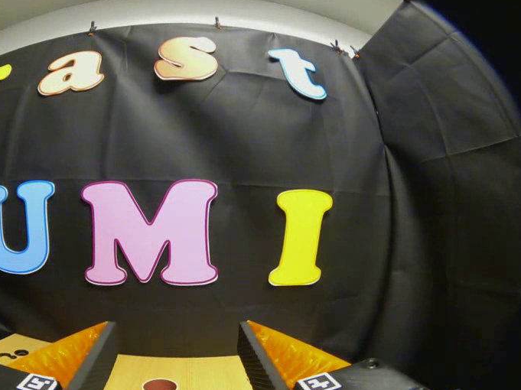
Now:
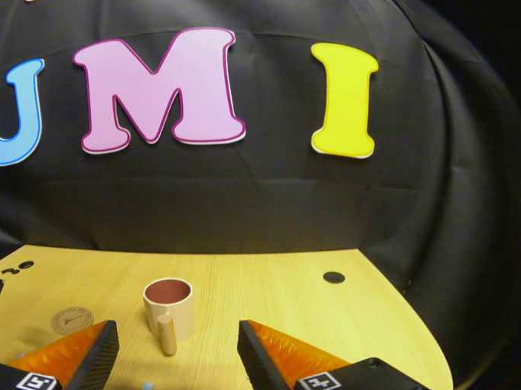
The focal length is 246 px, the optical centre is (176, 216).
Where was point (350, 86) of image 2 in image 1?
[305, 229]
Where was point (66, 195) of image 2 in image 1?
[64, 308]
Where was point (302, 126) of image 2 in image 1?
[262, 266]
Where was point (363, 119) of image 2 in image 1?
[313, 254]
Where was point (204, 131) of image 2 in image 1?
[185, 275]
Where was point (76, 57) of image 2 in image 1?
[84, 193]
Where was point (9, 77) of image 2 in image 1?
[20, 191]
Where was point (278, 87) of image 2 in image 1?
[246, 236]
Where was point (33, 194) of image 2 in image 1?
[32, 301]
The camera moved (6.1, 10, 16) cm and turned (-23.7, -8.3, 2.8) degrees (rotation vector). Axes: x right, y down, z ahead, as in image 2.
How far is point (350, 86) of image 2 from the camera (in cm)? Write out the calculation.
Same point in image 1: (305, 229)
Lens distortion: too large to triangulate
Estimated depth ~ 37.9 cm
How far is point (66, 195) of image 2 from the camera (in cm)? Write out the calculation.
Same point in image 1: (64, 308)
Lens distortion: too large to triangulate
Estimated depth ~ 60.2 cm
